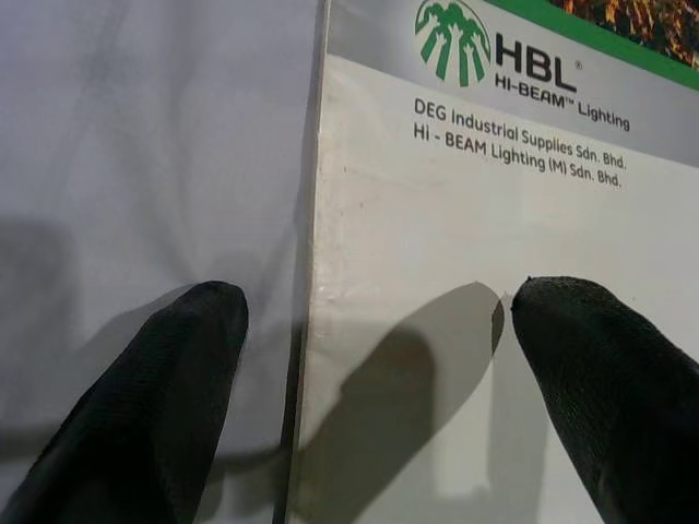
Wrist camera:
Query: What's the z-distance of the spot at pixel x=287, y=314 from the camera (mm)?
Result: 104 mm
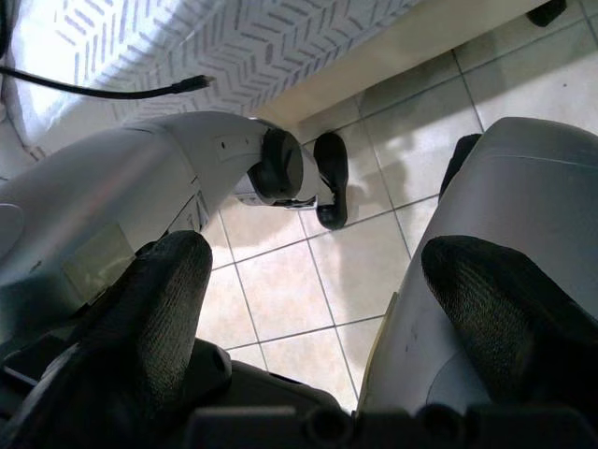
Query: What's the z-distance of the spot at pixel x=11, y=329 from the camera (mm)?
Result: 144 mm
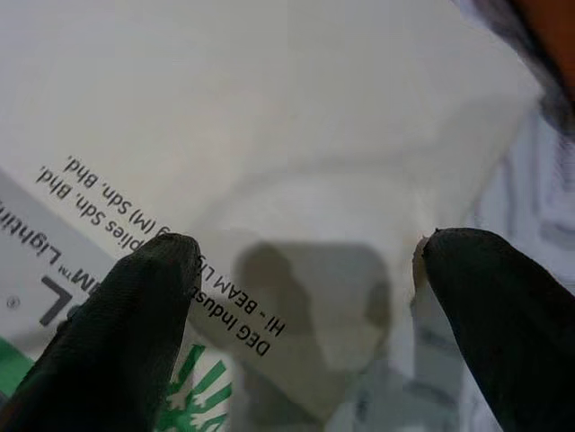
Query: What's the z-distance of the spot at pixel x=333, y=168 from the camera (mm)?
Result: 110 mm
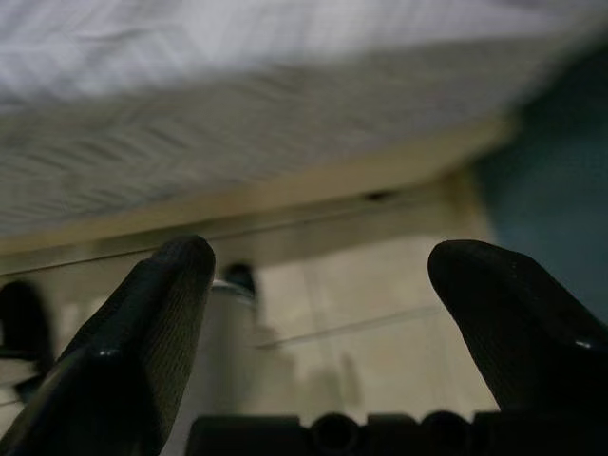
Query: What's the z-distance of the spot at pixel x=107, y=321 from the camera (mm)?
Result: 62 mm
